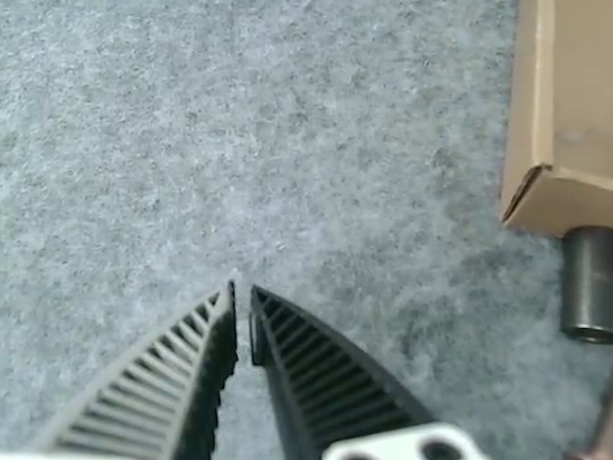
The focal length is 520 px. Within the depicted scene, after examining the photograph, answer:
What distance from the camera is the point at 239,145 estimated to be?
0.222m

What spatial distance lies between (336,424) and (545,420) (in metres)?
0.107

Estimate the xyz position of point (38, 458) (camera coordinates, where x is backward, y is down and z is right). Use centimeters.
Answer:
(-7.2, 3.2, -3.7)

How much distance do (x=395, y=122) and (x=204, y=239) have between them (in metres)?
0.092

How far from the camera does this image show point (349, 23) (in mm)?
245

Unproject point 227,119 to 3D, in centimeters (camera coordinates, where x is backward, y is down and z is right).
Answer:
(-22.9, -4.9, -3.5)

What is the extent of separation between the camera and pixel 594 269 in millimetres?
167

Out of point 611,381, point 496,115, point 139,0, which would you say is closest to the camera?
point 611,381

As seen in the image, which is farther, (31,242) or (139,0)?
(139,0)

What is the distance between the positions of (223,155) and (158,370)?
138 millimetres

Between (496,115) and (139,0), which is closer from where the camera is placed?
(496,115)

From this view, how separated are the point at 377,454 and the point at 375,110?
0.555 feet

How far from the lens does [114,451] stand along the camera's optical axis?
78mm

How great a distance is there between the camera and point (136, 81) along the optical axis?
0.246 metres

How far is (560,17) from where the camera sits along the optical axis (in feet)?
0.753

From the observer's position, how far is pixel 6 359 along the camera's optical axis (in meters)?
0.194

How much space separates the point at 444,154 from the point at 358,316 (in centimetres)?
7.4

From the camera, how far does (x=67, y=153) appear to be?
23.3cm

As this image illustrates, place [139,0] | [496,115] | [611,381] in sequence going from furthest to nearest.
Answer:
[139,0], [496,115], [611,381]

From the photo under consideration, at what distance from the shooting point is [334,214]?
0.201 m

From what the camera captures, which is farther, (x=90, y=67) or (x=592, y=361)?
(x=90, y=67)

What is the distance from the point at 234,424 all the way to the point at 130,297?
0.207 feet

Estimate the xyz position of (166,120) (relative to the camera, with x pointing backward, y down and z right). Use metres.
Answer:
(-0.233, -0.050, -0.064)
